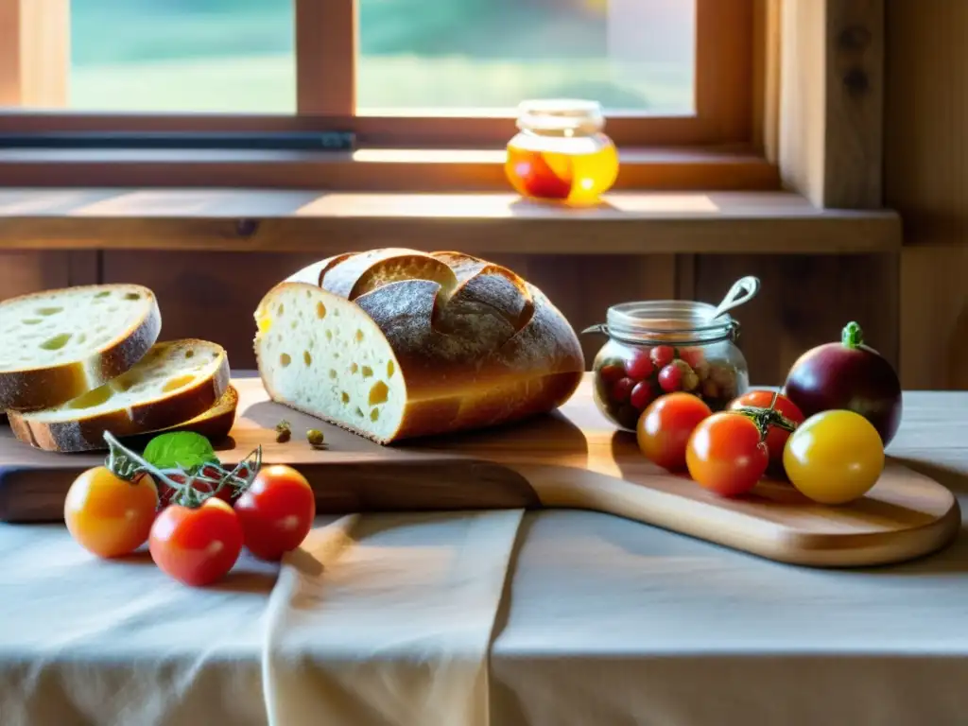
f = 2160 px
What's the depth of the yellow cherry tomato at pixel (834,457) in this frame? Use a full sentence.
Answer:
The camera sees the yellow cherry tomato at pixel (834,457) at a depth of 1.11m.
The dark purple tomato at pixel (847,382) is how far from the camera? Use a full sentence.
Answer:
The dark purple tomato at pixel (847,382) sits 1.21m from the camera.
How much distance separates the camera from the crusty bread loaf at pixel (415,344)? Use a full sentence.
Answer:
From where the picture was taken, the crusty bread loaf at pixel (415,344) is about 1.23m away.
Is point (699,344) at less than 0.51m from the camera?
Answer:
nope
What's the depth of the honey jar on windowsill at pixel (561,152) in this frame? Use a full sentence.
Answer:
In camera coordinates, the honey jar on windowsill at pixel (561,152) has a depth of 1.65m.
Point (92,562) is it farther from camera than point (595,29)?
Answer:
nope
Is point (939,149) set back farther from the camera than the glass jar with berries at pixel (667,356)?
Answer:
yep
